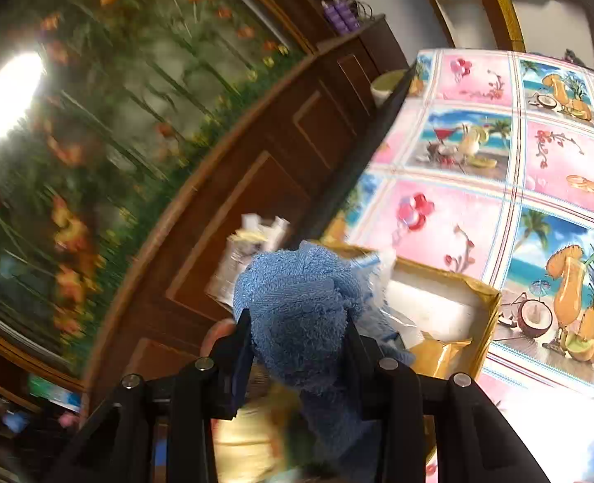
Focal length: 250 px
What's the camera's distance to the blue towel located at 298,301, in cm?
Approximately 10.0 centimeters.
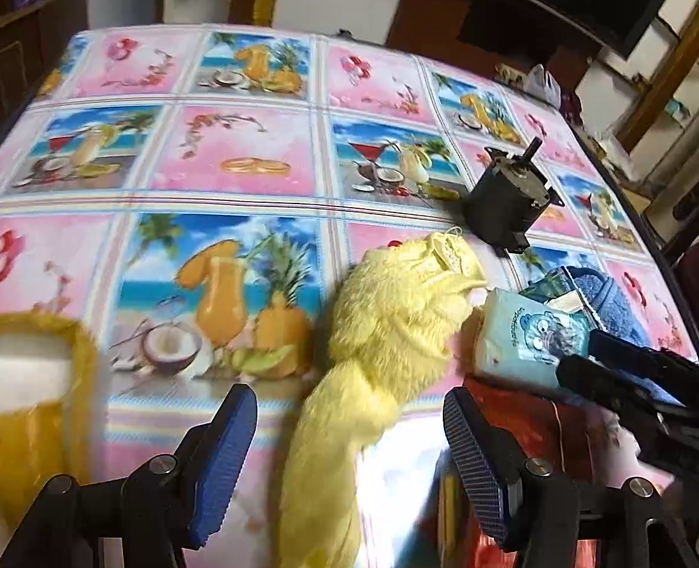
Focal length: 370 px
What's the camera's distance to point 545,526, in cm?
Approximately 5.3 centimeters.
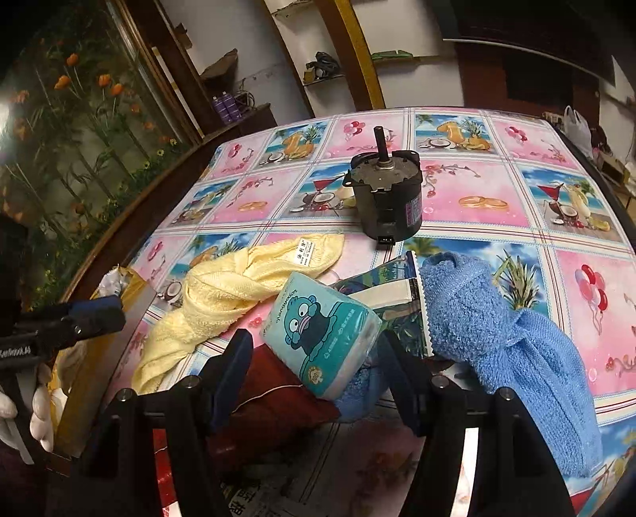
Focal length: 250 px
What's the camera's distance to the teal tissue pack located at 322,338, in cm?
Approximately 12.7 centimeters.
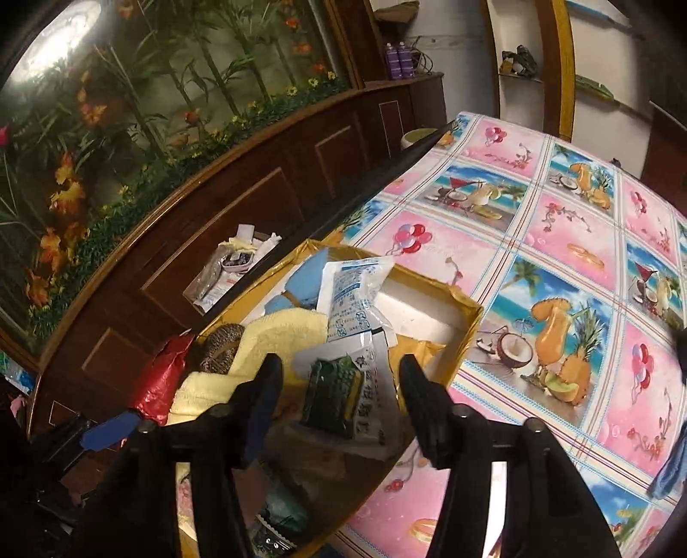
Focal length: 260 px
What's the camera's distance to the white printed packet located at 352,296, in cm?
Approximately 18.1 centimeters.
